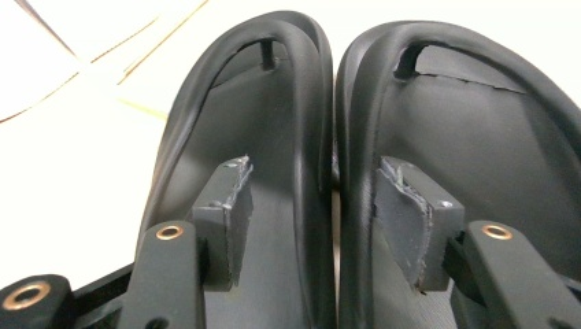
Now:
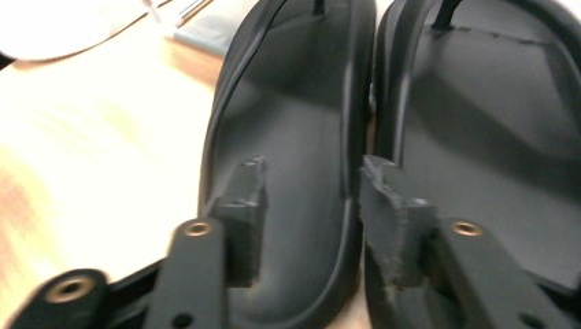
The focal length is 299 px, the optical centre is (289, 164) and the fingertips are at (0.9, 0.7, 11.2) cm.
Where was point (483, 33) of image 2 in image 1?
[451, 79]
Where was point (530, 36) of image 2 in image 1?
[503, 83]
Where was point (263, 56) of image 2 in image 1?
[207, 124]
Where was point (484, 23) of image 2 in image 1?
[451, 69]
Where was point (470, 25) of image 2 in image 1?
[437, 70]
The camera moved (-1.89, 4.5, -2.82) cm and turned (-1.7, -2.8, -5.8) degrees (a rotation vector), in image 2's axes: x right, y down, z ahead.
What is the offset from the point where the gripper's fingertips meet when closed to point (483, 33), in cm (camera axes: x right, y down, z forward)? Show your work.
Match in image 1: (451, 79)
Lens distortion: small
With the camera's turn undone = (451, 79) rotated by (1.7, 2.8, 5.8) degrees = (480, 85)
Parallax in y = 85 - 33 = 52 px
Pixels from centre = 85 - 164 = -79 px
Depth = (focal length * move down - pixels from centre * move ahead) / parallax = (299 * 4.5 - (-79) * (-2.82)) / 52 = (1345.5 - 222.78) / 52 = 1122.72 / 52 = 21.6 cm
Right of the camera: about 14.1 cm
Down from the camera: about -9.6 cm
Offset = (right, down, depth) - fingertips = (14.1, -9.6, 21.6) - (0.9, 0.7, 11.2) = (13.2, -10.3, 10.4) cm
Is that point where the fingertips would close? no
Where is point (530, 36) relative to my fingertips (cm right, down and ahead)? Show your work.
Match in image 1: (503, 83)
Lens distortion: small
With the camera's turn undone = (503, 83) rotated by (1.7, 2.8, 5.8) degrees = (536, 94)
Parallax in y = 94 - 36 = 58 px
Pixels from centre = 94 - 164 = -70 px
Depth = (focal length * move down - pixels from centre * move ahead) / parallax = (299 * 4.5 - (-70) * (-2.82)) / 58 = (1345.5 - 197.4) / 58 = 1148.1 / 58 = 19.8 cm
Right of the camera: about 16.1 cm
Down from the camera: about -8.6 cm
Offset = (right, down, depth) - fingertips = (16.1, -8.6, 19.8) - (0.9, 0.7, 11.2) = (15.2, -9.3, 8.6) cm
Is that point where the fingertips would close? no
